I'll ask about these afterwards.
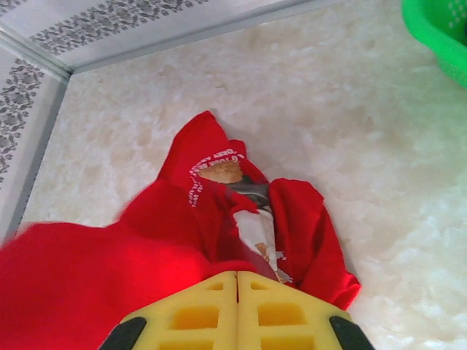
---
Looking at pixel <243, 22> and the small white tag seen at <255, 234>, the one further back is pixel <243, 22>.
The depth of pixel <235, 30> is 51.0 centimeters.
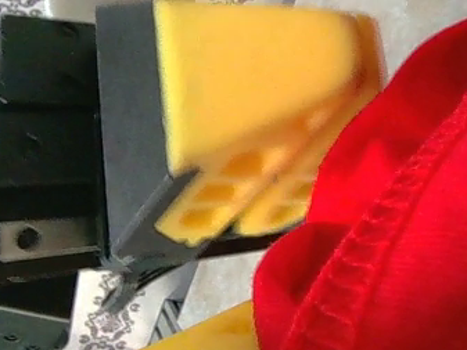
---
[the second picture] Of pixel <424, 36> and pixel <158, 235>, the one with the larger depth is pixel <424, 36>.
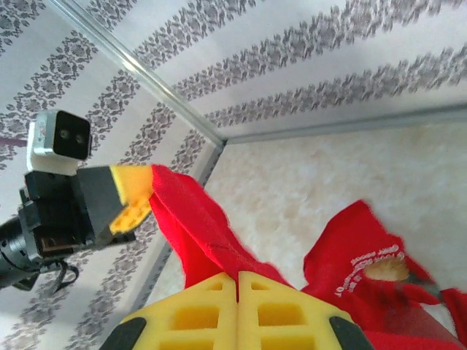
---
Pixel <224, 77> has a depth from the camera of 70.3 centimeters.
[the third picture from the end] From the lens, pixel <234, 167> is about 38.1 centimeters away.
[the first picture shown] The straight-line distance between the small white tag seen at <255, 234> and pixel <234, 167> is 11.7 centimeters.
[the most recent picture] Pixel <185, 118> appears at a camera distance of 91.0 centimeters.
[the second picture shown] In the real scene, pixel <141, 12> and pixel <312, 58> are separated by 3.7 centimeters, point to point.
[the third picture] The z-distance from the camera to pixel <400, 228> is 43.4 centimeters.
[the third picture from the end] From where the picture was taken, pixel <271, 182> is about 38.5 centimeters away.
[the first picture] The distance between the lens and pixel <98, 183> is 56.8 centimeters.
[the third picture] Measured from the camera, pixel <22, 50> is 63.8 centimeters away.
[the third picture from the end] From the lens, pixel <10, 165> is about 71.5 centimeters away.
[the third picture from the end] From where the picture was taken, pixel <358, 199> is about 32.6 centimeters away.
